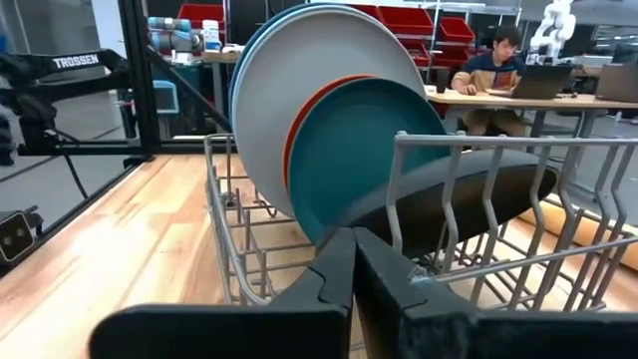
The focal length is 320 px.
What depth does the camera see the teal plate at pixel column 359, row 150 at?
About 311 millimeters
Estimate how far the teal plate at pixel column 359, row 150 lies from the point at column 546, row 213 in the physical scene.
About 349 millimeters
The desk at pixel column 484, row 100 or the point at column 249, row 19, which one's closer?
The desk at pixel column 484, row 100
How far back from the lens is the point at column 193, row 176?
About 635 millimeters
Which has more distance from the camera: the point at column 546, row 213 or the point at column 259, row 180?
The point at column 546, row 213
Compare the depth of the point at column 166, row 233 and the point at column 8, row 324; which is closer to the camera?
The point at column 8, row 324
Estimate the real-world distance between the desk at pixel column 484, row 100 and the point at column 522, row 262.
About 2234 millimeters
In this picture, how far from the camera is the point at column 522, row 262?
About 200 millimeters
